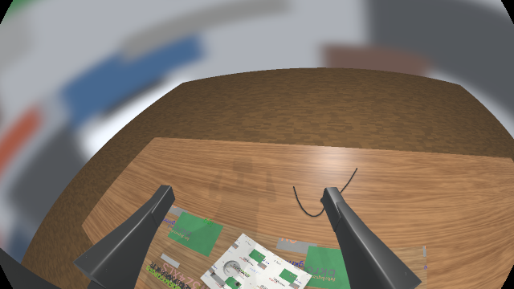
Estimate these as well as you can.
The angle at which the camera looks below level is 37 deg.
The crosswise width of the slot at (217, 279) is 1 cm.
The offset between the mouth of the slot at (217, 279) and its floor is 1 cm.
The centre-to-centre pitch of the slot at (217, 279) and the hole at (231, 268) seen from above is 3 cm.
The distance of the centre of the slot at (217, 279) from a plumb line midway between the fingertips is 12 cm.
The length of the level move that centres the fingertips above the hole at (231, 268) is 9 cm.
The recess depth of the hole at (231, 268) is 1 cm.
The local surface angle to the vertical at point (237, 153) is 90 deg.
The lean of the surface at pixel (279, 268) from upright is 90 deg.
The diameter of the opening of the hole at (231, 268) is 3 cm.
